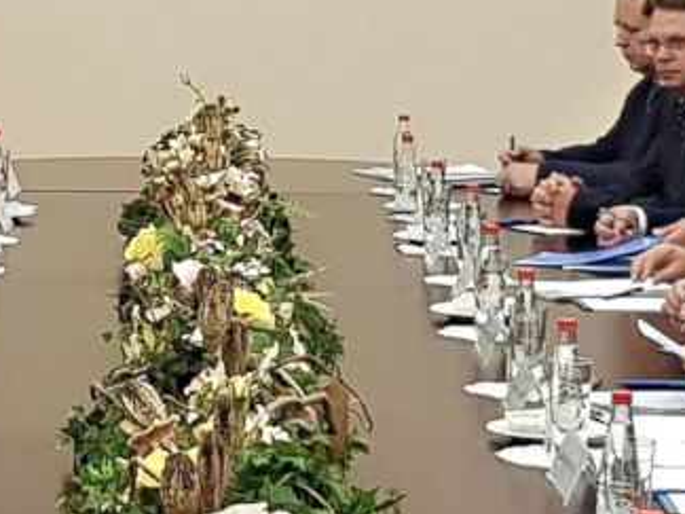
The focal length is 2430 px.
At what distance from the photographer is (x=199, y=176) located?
5285 mm

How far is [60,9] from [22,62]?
252 millimetres

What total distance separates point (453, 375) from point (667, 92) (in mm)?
3561

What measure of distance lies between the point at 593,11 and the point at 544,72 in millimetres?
299

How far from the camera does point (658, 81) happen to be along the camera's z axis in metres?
7.52

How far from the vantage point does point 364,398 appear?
4.17m

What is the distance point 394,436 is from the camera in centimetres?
383

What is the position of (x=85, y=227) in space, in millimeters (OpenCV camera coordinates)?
(-692, -79, 6534)

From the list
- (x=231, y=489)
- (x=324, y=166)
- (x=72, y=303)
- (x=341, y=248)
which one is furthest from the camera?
(x=324, y=166)

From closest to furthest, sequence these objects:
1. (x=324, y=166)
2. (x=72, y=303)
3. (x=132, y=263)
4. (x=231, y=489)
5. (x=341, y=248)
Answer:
(x=231, y=489) < (x=132, y=263) < (x=72, y=303) < (x=341, y=248) < (x=324, y=166)

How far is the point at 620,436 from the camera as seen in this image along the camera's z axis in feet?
10.2

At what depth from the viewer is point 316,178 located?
7.94 metres

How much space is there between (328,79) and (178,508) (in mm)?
7087

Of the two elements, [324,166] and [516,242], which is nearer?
[516,242]

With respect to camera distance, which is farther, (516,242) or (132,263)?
(516,242)

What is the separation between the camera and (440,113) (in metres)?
9.48

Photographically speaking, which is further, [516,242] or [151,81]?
[151,81]

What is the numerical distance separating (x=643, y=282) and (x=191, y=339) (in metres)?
2.39

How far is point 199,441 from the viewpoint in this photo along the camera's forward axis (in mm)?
2540

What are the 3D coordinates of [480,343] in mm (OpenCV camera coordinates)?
(260, 163, 4620)

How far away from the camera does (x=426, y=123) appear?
31.1 ft

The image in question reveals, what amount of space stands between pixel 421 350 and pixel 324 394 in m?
1.49

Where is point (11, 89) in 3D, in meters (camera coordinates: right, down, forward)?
(-1.28, -0.64, 9.33)
